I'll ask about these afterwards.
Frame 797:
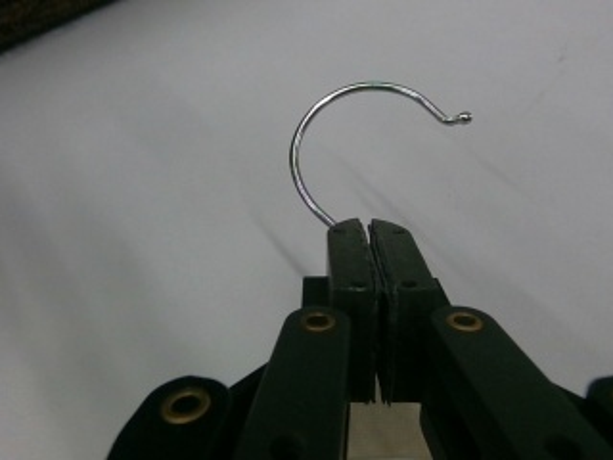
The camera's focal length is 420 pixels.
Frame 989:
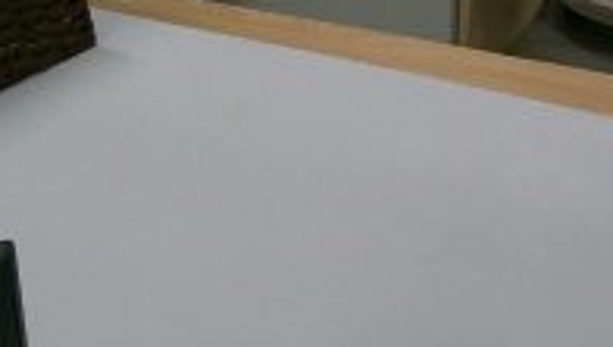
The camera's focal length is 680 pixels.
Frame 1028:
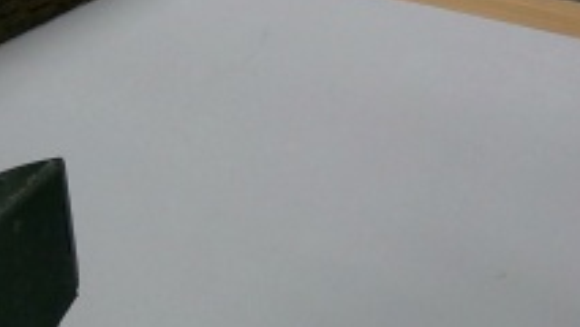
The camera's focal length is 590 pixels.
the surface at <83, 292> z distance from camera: 277 millimeters
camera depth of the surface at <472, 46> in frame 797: 198 millimeters
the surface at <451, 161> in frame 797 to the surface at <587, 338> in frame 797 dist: 79 millimeters
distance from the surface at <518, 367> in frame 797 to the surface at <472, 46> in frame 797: 185 millimeters
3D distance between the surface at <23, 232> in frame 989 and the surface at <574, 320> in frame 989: 282 millimeters
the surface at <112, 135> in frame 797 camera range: 192 millimeters
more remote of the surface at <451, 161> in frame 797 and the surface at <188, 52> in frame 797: the surface at <188, 52> in frame 797
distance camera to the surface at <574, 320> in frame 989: 284 millimeters
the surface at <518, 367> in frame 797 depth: 58 millimeters
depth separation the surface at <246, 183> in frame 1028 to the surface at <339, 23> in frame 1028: 129 millimeters
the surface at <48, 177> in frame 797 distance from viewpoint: 183 millimeters
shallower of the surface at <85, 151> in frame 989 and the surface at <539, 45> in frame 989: the surface at <85, 151> in frame 989
